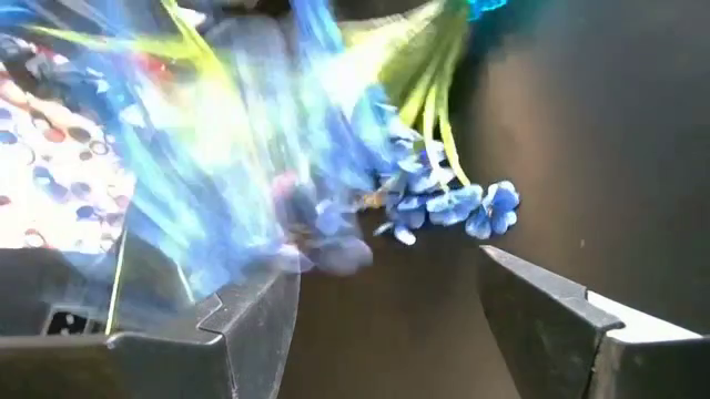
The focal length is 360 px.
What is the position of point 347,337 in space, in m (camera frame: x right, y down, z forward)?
(-0.010, 0.099, 0.257)

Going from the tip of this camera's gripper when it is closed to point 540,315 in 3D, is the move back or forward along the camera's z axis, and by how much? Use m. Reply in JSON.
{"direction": "back", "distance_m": 0.034}

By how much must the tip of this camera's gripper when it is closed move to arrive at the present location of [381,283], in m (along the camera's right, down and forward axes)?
(0.003, 0.041, 0.147)

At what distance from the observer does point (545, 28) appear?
0.251 m

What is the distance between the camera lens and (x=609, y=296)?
0.585ft

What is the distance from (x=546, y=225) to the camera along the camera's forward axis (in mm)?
207

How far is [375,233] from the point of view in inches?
10.78

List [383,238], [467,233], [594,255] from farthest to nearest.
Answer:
[383,238], [467,233], [594,255]

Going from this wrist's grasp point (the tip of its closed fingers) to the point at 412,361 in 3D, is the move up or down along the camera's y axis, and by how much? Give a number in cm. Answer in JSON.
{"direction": "down", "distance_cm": 8.3}

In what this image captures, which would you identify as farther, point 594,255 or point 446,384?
point 446,384

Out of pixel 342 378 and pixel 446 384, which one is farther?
pixel 342 378

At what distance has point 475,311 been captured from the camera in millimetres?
213

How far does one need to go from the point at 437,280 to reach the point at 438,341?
37 mm

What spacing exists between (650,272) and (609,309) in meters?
0.141

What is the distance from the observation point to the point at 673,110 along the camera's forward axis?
0.623 ft

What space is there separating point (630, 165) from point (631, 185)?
12 millimetres

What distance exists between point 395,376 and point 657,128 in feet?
0.678

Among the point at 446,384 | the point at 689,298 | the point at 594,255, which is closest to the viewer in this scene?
the point at 689,298

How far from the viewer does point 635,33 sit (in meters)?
0.215

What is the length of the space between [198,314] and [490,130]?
9.04 inches

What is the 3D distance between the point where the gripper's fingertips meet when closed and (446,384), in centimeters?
13.9

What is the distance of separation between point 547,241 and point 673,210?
0.059 meters

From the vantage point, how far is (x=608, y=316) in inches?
2.55

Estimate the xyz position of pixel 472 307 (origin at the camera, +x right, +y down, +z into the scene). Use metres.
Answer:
(0.066, 0.065, 0.215)

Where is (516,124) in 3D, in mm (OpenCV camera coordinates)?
(103, -50, 239)

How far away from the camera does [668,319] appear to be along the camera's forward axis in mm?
163

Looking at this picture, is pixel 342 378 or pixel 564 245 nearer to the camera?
pixel 564 245
